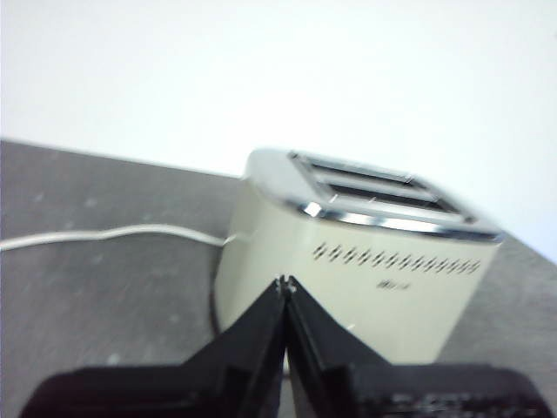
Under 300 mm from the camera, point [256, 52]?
no
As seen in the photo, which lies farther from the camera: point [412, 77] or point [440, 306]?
point [412, 77]
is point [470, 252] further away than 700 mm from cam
no
